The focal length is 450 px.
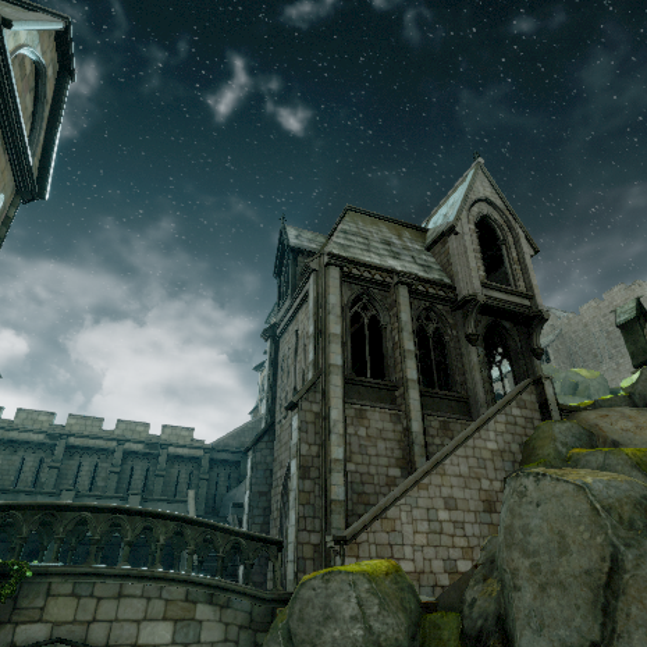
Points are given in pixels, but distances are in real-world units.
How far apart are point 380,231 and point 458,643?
1950cm

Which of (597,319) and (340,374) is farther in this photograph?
(597,319)

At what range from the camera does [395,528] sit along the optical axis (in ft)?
39.9

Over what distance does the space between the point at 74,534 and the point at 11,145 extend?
1228cm

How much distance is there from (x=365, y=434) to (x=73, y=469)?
21962mm

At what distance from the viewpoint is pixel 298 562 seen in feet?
42.6

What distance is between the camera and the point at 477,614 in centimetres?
785

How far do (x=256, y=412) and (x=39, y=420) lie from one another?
1935cm

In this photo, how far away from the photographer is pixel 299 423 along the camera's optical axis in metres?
15.1

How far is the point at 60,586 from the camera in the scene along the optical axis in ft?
27.7

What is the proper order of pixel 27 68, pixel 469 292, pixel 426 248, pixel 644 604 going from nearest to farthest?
pixel 644 604
pixel 27 68
pixel 469 292
pixel 426 248

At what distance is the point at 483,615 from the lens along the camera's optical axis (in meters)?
7.76

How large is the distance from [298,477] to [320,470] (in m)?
0.81

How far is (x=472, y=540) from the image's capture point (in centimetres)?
1287

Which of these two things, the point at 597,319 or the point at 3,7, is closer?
the point at 3,7

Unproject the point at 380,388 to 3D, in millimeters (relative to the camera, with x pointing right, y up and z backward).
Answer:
(2241, -2604, -17417)

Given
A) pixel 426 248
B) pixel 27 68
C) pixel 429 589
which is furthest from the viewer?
pixel 426 248

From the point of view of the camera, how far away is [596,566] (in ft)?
20.4

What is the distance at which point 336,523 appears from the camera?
1348cm

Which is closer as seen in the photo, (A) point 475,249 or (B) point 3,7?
(B) point 3,7

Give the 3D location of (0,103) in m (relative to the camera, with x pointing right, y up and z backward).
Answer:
(-9.52, 6.45, -13.25)

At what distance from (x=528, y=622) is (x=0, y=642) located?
9.11 m

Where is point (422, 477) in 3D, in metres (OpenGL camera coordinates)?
(2.96, -4.65, -13.21)
